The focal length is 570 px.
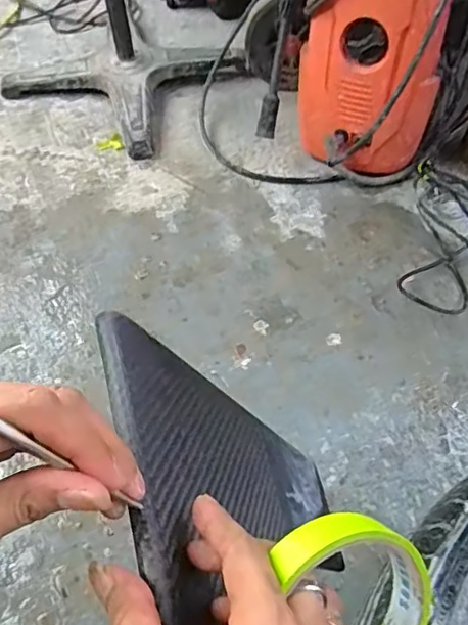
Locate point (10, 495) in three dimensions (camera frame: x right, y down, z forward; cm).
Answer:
(-8.6, 7.0, 21.9)

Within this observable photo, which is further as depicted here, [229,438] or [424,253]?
[424,253]

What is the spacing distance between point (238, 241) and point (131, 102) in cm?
42.8

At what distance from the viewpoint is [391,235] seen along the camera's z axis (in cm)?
104.4

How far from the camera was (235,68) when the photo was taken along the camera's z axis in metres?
1.328

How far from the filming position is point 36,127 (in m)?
1.243

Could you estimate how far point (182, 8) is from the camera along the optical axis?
157.0 cm

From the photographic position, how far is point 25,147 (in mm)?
1193

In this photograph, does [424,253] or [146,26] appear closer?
[424,253]

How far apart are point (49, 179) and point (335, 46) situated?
22.47 inches

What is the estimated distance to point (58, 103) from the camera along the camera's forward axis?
1.282m

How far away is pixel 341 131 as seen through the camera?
1.074 meters

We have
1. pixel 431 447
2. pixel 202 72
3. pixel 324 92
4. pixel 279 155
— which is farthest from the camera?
pixel 202 72

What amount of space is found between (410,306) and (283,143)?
0.472 m

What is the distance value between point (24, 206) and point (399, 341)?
709 mm

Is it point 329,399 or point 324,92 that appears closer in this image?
point 329,399

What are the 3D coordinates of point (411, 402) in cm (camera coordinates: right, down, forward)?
(25.9, 13.1, 82.2)

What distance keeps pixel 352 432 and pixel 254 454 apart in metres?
0.436

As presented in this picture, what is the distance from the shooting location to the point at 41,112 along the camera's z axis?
127.0 cm

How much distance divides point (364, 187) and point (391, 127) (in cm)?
12.9

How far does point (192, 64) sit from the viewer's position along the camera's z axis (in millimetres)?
1321

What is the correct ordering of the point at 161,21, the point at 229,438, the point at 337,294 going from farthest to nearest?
the point at 161,21 → the point at 337,294 → the point at 229,438

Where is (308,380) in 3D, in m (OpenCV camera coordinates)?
(0.110, 0.100, 0.844)
